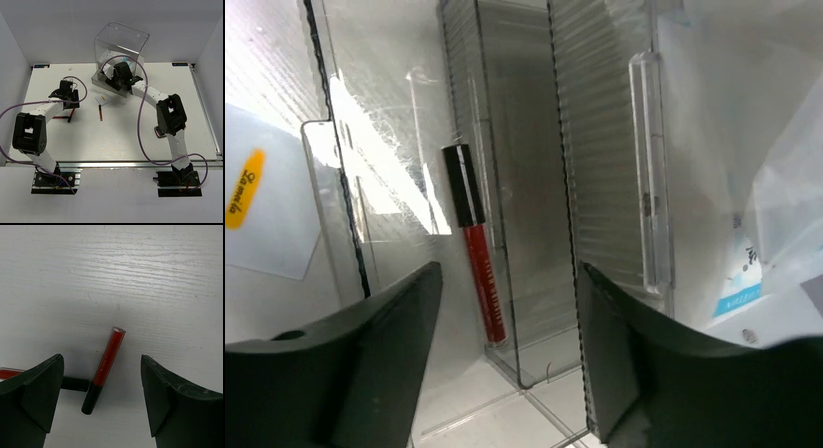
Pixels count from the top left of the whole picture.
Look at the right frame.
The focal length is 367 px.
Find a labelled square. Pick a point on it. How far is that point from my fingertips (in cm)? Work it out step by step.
Where the fingertips would meet: pixel (508, 270), depth ≈ 14.9 cm
Labelled square: pixel (252, 205), depth ≈ 18.2 cm
Forward = object depth - fingertip depth = 18.2 - 14.9 = 3.3 cm
Right of the fingertips ≈ -13.1 cm
Down from the fingertips ≈ -2.9 cm
Straight-line distance = sqrt(forward^2 + right^2 + down^2) = sqrt(3.3^2 + (-13.1)^2 + (-2.9)^2) = 13.8 cm
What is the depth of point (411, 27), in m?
0.22
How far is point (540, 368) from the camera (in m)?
0.29
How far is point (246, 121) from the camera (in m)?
0.18
